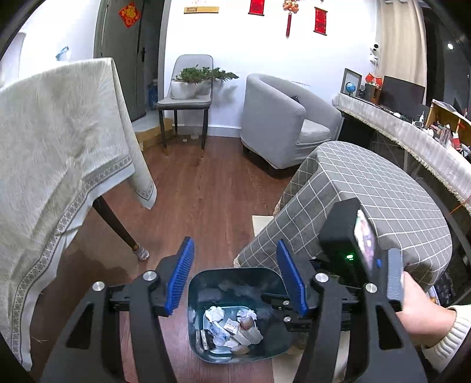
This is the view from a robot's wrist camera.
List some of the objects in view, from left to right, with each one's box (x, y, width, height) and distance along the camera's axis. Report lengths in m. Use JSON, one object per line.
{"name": "gray chair", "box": [156, 55, 57, 101], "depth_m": 1.154}
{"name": "green potted plant", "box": [171, 65, 68, 35], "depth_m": 1.079}
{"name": "dark green trash bin", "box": [188, 268, 104, 96], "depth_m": 0.494}
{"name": "gray chair", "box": [241, 74, 102, 95], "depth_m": 0.983}
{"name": "picture frame", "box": [341, 68, 21, 29], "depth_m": 1.296}
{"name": "blue globe", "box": [345, 82, 11, 11], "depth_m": 1.321}

